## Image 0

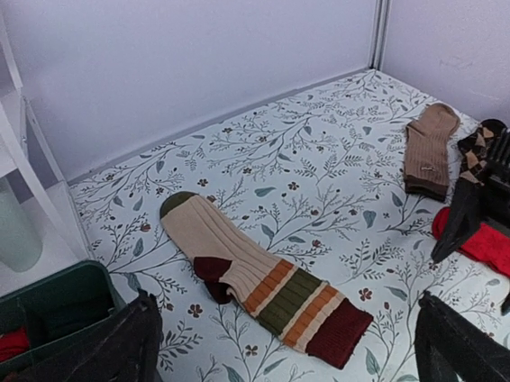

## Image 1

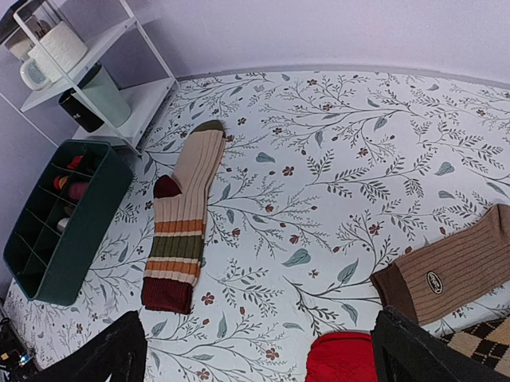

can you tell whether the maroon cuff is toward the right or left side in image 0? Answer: right
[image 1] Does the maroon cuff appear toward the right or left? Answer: left
